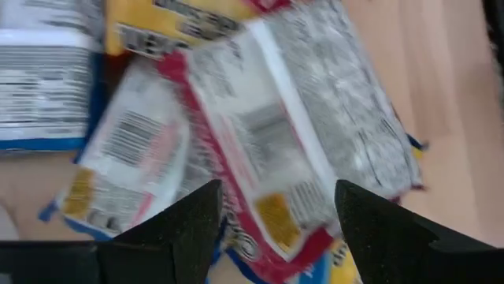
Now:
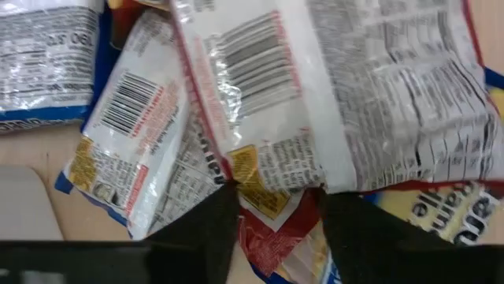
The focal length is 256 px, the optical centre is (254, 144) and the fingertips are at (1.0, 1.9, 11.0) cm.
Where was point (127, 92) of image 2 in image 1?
[129, 128]
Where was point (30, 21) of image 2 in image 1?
[19, 54]
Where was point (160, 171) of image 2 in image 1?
[165, 197]
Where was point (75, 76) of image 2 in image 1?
[74, 110]
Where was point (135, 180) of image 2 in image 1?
[140, 206]
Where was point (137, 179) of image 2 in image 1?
[142, 205]
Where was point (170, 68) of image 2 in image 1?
[170, 109]
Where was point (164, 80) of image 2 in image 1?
[166, 120]
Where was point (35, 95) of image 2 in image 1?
[22, 126]
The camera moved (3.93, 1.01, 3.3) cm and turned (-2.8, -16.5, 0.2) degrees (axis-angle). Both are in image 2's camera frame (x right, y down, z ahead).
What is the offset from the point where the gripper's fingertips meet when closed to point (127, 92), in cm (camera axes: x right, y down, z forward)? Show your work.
Match in image 1: (129, 128)
Lens distortion: small
Corrected for the turn = (129, 128) rotated by (2.8, 16.5, -0.2) degrees = (211, 118)
Disparity in x = 211 − 127 = 84 px
Pixels from centre = 211 − 254 = -43 px
Depth = (focal length × move right − pixels from centre × move ahead) / disparity = (256 × 3.93 − (-43) × 3.3) / 84 = (1006.08 − (-141.9)) / 84 = 1147.98 / 84 = 13.7 cm
Right of the camera = (x − centre x) × depth / focal length = (127 − 254) × 13.7 / 256 = -6.8 cm
Down from the camera = (y − centre y) × depth / focal length = (92 − 144) × 13.7 / 256 = -2.8 cm
Offset = (right, down, depth) − fingertips = (-6.8, -2.8, 13.7) − (1.0, 1.9, 11.0) = (-7.8, -4.7, 2.7) cm
Between the fingers? no
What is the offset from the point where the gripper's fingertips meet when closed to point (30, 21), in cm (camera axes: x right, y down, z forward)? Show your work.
Match in image 1: (19, 54)
Lens distortion: small
Corrected for the turn = (19, 54) rotated by (2.8, 16.5, -0.2) degrees = (126, 58)
Disparity in x = 126 − 30 = 96 px
Pixels from centre = 126 − 254 = -128 px
Depth = (focal length × move right − pixels from centre × move ahead) / disparity = (256 × 3.93 − (-128) × 3.3) / 96 = (1006.08 − (-422.4)) / 96 = 1428.48 / 96 = 14.9 cm
Right of the camera ≈ -13.2 cm
Down from the camera ≈ -7.2 cm
Offset = (right, down, depth) − fingertips = (-13.2, -7.2, 14.9) − (1.0, 1.9, 11.0) = (-14.2, -9.1, 3.9) cm
Between the fingers? no
